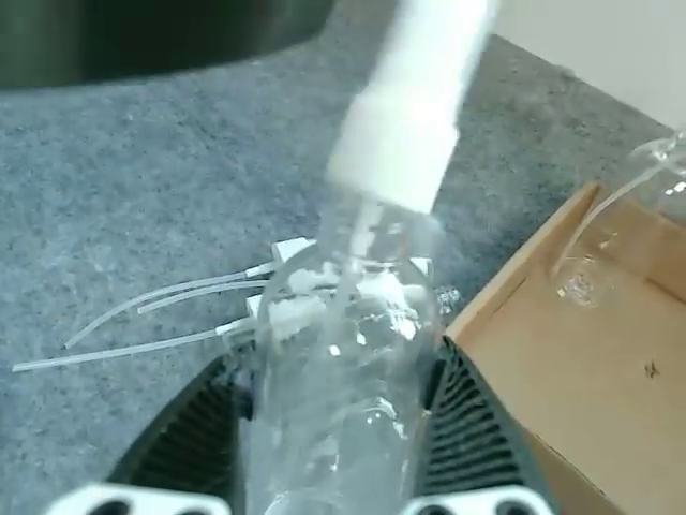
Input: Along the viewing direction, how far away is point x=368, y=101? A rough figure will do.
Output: 10 cm
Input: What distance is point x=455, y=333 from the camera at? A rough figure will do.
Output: 21 cm
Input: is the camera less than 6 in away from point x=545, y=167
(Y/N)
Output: N
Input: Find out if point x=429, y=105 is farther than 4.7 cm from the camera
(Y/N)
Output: Y
